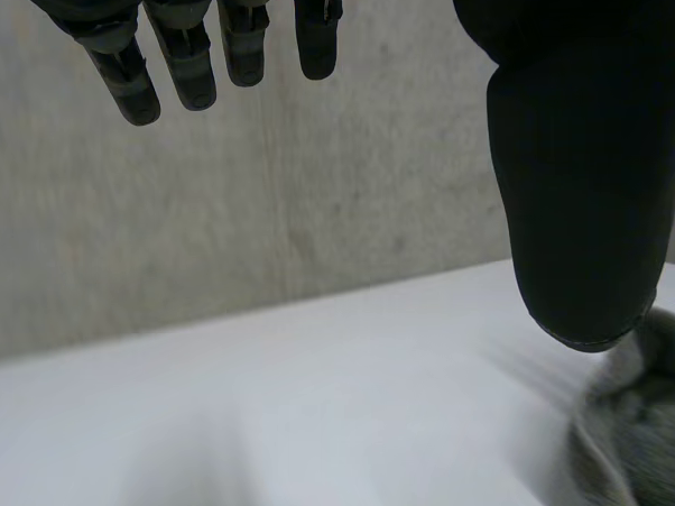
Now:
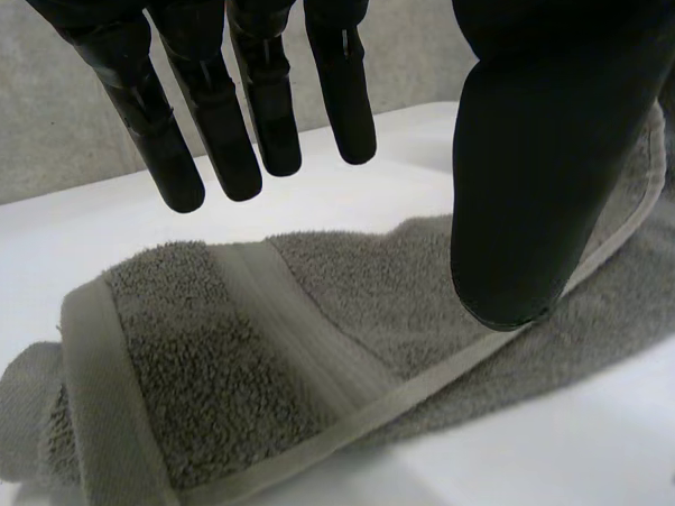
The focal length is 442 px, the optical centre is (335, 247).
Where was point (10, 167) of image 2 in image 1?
[200, 295]
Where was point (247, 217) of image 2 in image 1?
[392, 390]
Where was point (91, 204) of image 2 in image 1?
[257, 339]
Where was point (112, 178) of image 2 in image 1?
[273, 307]
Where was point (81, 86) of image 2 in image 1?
[262, 233]
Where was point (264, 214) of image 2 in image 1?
[407, 390]
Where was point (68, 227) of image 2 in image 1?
[241, 367]
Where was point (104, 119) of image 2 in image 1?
[275, 259]
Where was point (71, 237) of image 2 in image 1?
[244, 381]
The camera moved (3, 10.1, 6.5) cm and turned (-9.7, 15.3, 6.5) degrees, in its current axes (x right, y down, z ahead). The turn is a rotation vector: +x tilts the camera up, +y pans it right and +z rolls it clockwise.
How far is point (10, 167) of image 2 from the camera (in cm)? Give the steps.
In image 1: (200, 295)
Lens distortion: small
Corrected for the turn = (200, 295) rotated by (9.7, -15.3, -6.5) degrees = (61, 245)
Disparity in y = 245 - 167 = 78 px
Pixels from centre = 245 - 247 = -2 px
Depth = (focal length * move down - pixels from centre * move ahead) / disparity = (442 * 10.1 - (-2) * 6.5) / 78 = (4464.2 - (-13)) / 78 = 4477.2 / 78 = 57.4 cm
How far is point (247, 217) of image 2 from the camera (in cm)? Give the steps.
In image 1: (392, 390)
Lens distortion: small
Corrected for the turn = (392, 390) rotated by (9.7, -15.3, -6.5) degrees = (284, 310)
Disparity in y = 310 - 217 = 93 px
Pixels from centre = 310 - 247 = 63 px
Depth = (focal length * move down - pixels from centre * move ahead) / disparity = (442 * 10.1 - 63 * 6.5) / 93 = (4464.2 - 409.5) / 93 = 4054.7 / 93 = 43.6 cm
